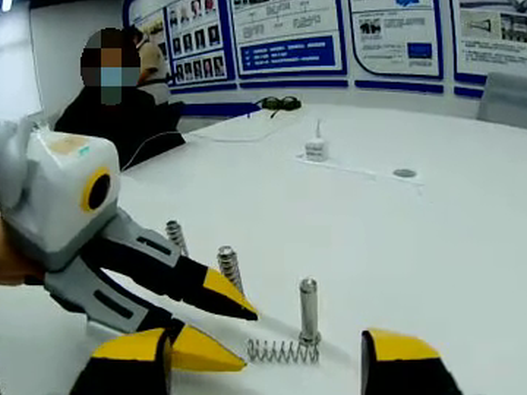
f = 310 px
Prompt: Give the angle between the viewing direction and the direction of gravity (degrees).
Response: 65

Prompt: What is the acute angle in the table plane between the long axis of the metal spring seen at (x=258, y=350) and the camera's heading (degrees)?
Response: 80

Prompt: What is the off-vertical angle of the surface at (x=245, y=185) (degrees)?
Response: 90

